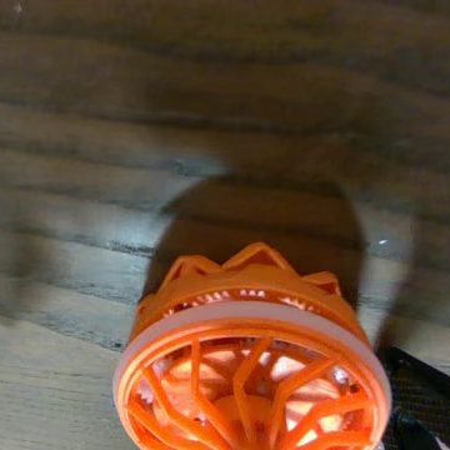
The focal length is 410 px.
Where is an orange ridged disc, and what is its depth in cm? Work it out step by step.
Position in the image: (250, 373)
Edge pixels: (128, 346), (369, 346)
Apparent size = 369 − 128 = 241 px
Real size ≈ 4.3 cm
Depth = focal length × real size / apparent size = 410 × 4.3 / 241 = 7.3 cm
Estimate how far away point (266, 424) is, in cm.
6.9
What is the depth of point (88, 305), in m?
0.100
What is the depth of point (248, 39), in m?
0.066
